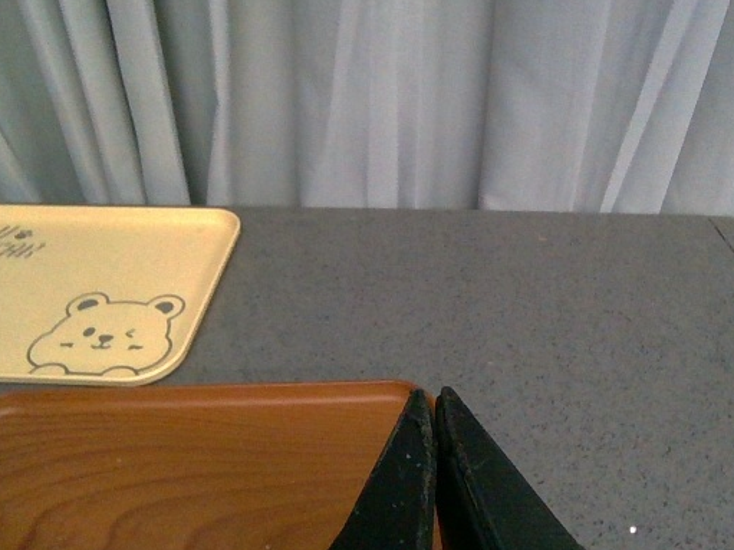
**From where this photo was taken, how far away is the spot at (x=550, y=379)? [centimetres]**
39.9

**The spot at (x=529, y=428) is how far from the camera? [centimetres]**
36.6

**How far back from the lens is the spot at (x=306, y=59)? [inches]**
20.0

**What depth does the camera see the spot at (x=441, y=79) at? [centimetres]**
53.2

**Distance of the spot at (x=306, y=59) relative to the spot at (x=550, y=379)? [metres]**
0.339

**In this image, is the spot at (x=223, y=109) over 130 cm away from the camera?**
no

